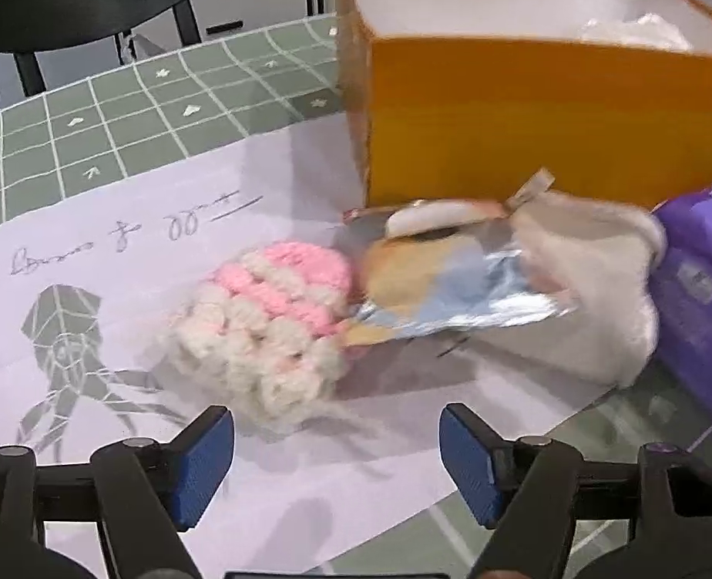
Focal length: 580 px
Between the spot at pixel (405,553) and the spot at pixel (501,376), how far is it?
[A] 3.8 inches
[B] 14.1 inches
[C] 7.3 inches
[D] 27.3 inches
[A]
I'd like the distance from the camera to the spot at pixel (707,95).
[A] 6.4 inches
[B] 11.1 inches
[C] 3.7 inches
[B]
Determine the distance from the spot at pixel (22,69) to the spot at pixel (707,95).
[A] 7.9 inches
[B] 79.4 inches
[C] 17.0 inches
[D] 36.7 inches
[D]
